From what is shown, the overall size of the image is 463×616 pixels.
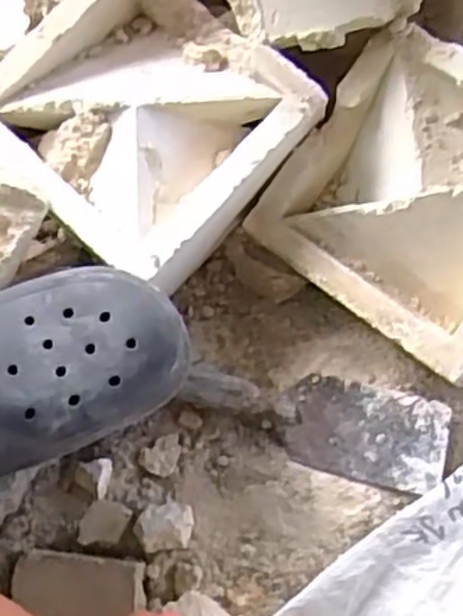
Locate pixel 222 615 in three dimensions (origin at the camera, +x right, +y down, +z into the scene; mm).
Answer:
(-7, 205, 559)

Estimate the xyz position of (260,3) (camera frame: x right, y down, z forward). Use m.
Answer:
(0.021, -0.225, 0.592)

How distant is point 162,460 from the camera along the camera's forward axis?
595 millimetres

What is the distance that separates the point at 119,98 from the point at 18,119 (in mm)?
76

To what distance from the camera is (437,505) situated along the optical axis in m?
0.58

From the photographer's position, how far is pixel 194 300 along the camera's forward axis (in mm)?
668

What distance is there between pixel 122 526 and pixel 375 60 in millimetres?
385

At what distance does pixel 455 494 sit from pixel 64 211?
0.34 meters

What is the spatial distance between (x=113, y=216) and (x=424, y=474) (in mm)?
290

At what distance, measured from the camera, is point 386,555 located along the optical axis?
57.9 cm

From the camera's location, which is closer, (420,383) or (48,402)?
(48,402)

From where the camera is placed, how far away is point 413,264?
24.28 inches

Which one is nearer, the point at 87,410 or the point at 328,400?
the point at 87,410

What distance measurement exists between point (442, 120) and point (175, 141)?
0.645ft

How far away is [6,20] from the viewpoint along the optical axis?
2.314 ft

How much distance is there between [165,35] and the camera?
655 millimetres

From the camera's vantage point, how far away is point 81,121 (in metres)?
0.59

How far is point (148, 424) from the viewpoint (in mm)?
609

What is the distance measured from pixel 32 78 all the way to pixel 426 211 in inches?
12.17

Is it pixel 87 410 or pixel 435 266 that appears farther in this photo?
pixel 435 266

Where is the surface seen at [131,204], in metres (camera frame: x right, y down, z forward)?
(-0.073, -0.076, 0.591)
